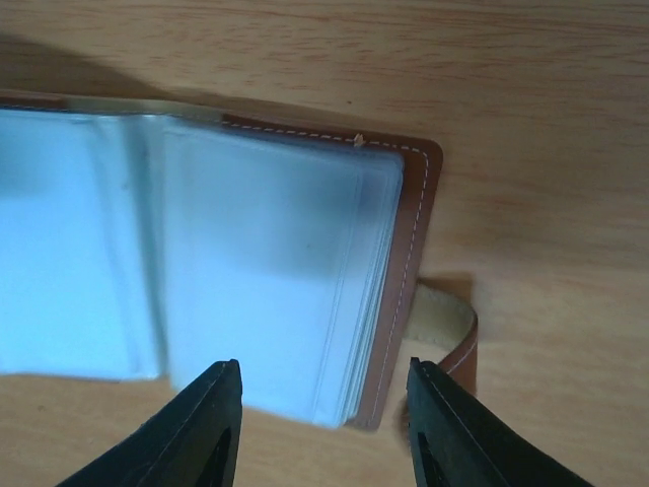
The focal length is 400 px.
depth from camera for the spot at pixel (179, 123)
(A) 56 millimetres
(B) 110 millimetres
B
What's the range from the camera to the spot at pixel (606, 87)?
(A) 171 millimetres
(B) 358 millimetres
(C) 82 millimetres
C
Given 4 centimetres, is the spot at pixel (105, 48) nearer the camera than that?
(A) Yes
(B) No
B
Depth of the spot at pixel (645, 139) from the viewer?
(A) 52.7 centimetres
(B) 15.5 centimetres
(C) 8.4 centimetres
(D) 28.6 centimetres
C
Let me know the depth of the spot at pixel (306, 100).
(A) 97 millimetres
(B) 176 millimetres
A
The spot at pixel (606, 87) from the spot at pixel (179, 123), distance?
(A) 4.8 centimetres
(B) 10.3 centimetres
B
